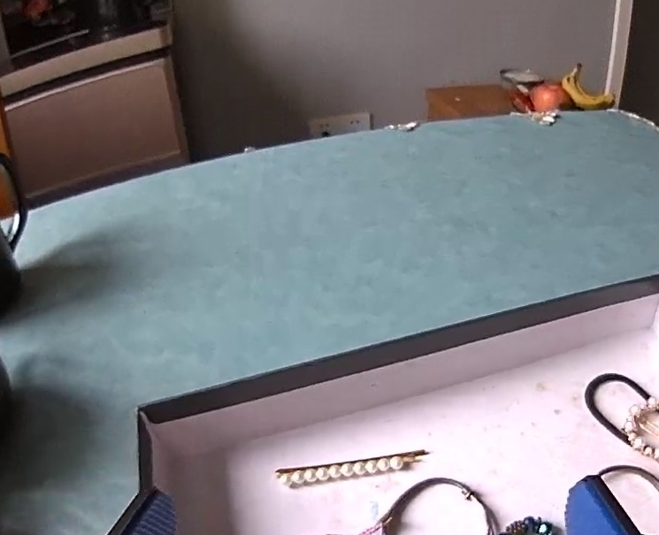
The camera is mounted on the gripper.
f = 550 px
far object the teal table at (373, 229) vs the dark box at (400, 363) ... The teal table
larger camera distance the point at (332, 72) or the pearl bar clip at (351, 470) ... The point at (332, 72)
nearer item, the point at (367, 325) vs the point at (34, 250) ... The point at (367, 325)
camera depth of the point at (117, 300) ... 14.1 inches
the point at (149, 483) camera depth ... 8.0 inches
